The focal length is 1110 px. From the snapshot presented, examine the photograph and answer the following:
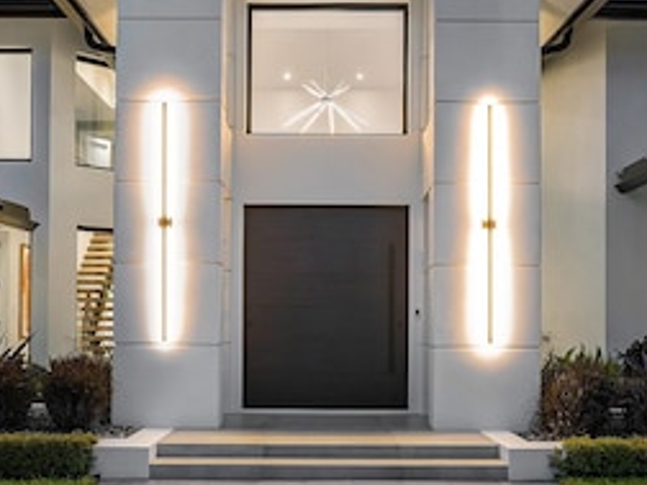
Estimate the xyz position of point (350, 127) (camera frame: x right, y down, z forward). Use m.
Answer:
(0.32, -1.39, 13.19)

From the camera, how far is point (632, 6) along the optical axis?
48.3 feet

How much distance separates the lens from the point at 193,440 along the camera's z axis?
35.2 ft

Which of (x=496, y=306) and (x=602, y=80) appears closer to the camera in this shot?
(x=496, y=306)

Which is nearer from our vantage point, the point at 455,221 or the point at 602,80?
the point at 455,221

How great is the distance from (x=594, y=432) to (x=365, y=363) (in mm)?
3059

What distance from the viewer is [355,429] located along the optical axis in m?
11.6

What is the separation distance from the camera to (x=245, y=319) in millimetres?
13097

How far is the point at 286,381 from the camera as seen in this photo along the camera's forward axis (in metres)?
13.0

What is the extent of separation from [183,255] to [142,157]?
1.11 meters

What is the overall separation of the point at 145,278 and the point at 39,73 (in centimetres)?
525

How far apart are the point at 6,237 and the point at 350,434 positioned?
7566mm

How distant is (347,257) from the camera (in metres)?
13.1

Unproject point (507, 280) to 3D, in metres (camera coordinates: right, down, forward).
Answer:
(1.91, 0.39, 11.62)

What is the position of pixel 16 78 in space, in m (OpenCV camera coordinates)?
(-4.46, -2.39, 15.93)

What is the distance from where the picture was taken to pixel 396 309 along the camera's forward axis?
516 inches

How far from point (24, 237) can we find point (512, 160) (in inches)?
314

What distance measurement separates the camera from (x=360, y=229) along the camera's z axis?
43.1ft

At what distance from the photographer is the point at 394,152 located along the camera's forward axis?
1311cm

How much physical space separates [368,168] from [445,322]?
2380 millimetres
